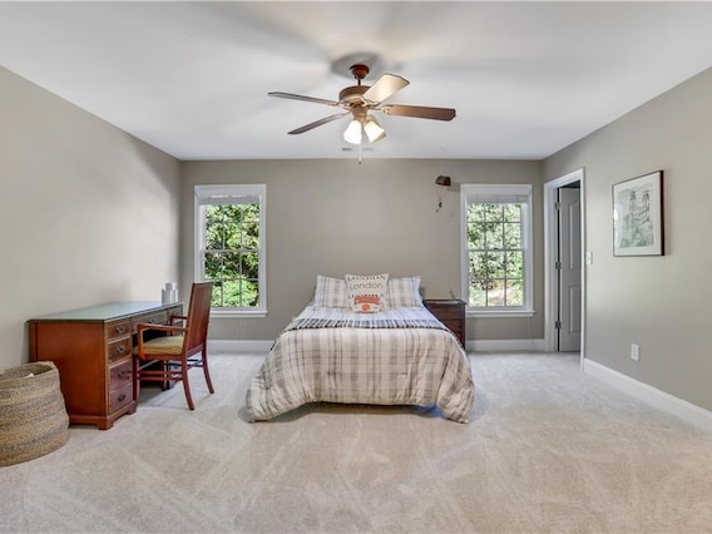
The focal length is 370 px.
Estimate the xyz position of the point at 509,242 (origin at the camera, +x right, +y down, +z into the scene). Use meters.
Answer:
(2.00, -0.32, 4.81)

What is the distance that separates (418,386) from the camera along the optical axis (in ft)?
8.95

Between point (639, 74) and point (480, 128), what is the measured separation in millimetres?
1285

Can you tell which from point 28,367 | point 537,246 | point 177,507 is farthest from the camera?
point 537,246

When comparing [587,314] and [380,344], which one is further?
[587,314]

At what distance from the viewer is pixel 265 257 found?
4736mm

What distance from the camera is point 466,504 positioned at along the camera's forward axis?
174 centimetres

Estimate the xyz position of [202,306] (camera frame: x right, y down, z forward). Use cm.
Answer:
(-128, 33, 315)

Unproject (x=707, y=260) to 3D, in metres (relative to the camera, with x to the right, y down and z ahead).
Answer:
(2.35, -0.05, 2.44)

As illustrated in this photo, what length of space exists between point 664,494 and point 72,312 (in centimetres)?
387

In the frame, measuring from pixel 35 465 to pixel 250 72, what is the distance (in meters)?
2.68

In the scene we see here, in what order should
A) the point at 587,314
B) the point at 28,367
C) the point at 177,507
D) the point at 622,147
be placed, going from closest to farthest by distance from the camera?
the point at 177,507
the point at 28,367
the point at 622,147
the point at 587,314

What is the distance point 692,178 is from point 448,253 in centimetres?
250

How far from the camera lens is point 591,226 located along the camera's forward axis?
372cm

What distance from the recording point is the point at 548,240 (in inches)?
183

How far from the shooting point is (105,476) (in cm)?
202

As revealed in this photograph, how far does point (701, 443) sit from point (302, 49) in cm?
343

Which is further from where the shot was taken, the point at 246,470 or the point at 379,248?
the point at 379,248

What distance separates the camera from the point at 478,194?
4722 millimetres

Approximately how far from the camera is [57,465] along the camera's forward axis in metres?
2.14

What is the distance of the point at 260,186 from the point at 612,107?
3747 mm

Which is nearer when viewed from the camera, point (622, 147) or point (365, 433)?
point (365, 433)

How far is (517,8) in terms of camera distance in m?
1.84
